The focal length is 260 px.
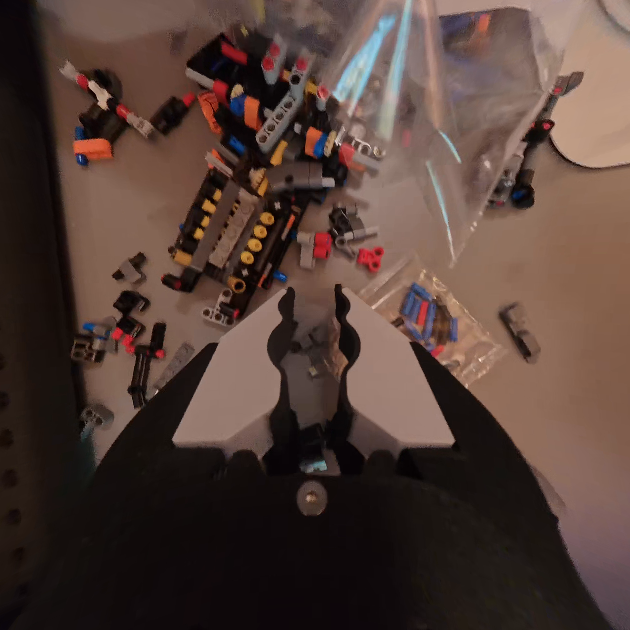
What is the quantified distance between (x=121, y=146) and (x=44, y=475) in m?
0.211

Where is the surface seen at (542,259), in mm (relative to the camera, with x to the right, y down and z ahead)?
(148, -36, 172)

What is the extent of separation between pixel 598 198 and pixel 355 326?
0.200m

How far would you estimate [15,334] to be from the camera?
0.153 m

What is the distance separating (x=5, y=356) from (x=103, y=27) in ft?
0.746

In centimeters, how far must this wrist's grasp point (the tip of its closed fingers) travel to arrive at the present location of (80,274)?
16.1

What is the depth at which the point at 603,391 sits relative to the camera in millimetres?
167

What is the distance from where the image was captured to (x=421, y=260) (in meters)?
0.174

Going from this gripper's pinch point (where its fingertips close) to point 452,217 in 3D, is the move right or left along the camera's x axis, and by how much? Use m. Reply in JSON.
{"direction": "right", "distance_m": 0.061}

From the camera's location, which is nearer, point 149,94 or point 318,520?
point 318,520

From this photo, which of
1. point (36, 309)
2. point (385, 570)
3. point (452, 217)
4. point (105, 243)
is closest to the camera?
point (385, 570)

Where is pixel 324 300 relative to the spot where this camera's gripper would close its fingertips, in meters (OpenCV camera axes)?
(0.006, 0.005, 0.022)

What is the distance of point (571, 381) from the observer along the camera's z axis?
0.168 metres

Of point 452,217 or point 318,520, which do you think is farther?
point 452,217

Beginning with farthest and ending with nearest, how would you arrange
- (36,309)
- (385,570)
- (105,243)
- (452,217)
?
1. (105,243)
2. (36,309)
3. (452,217)
4. (385,570)

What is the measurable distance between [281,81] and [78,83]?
0.431 ft

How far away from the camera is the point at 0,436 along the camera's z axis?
151 millimetres

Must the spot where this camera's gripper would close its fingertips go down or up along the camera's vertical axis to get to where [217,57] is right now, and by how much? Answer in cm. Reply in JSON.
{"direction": "up", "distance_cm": 15.4}

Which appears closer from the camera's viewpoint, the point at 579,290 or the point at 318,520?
the point at 318,520

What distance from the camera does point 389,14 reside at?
63mm

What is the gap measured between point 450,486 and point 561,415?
0.566 ft

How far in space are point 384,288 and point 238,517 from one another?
0.491 ft

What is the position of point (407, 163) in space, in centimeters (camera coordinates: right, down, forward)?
(6.2, -10.0, 17.5)

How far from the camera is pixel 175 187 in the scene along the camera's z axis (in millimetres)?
179

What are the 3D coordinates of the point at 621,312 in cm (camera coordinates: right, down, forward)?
(19.6, -0.2, 16.9)

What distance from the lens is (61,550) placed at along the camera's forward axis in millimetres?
149

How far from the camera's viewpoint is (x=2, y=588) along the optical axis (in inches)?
5.83
